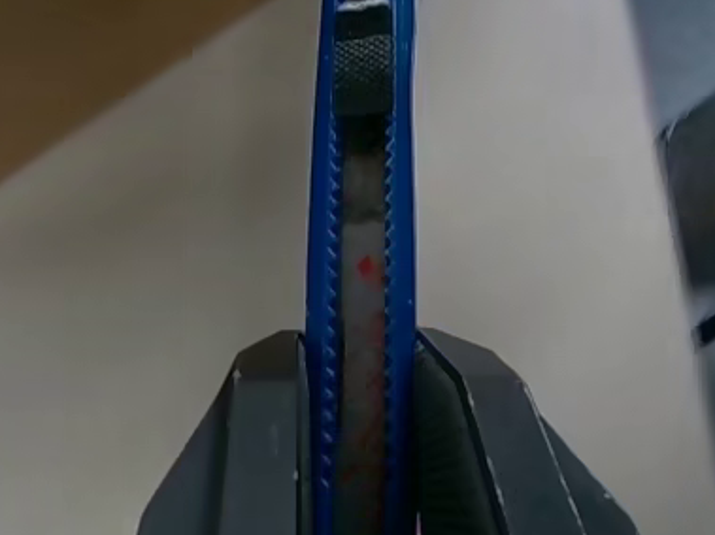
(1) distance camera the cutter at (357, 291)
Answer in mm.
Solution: 94 mm.
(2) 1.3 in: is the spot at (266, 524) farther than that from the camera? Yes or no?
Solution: Yes.
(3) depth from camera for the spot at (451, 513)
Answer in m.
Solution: 0.071 m.
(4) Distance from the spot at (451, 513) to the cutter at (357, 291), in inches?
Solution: 1.3 in.
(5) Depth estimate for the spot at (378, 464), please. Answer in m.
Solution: 0.084 m.
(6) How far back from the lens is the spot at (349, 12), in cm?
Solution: 11.4 cm.
